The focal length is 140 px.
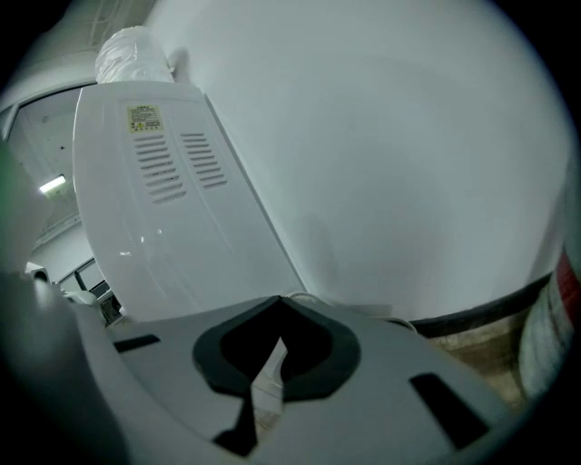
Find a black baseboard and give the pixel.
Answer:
[490,309]

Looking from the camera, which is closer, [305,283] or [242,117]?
[242,117]

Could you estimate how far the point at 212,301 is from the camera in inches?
7.53

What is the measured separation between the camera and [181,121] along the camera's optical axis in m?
0.17

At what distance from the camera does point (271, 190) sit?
246 millimetres

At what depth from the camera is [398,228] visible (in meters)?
0.17

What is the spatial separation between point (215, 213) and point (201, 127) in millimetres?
186

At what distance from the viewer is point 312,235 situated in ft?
0.81

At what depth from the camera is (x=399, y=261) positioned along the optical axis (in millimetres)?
182

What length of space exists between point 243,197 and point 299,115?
0.570 feet

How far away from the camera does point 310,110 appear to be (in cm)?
15.3

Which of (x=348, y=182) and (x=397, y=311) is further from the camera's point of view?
(x=397, y=311)

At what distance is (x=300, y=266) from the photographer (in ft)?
0.98

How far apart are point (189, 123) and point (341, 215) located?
1.077 feet

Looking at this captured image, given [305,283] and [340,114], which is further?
[305,283]

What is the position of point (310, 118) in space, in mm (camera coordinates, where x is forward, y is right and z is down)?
(158, 34, -160)

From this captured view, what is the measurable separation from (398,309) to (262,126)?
0.44 meters

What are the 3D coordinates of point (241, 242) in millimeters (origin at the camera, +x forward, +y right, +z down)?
(250, -84, 18)
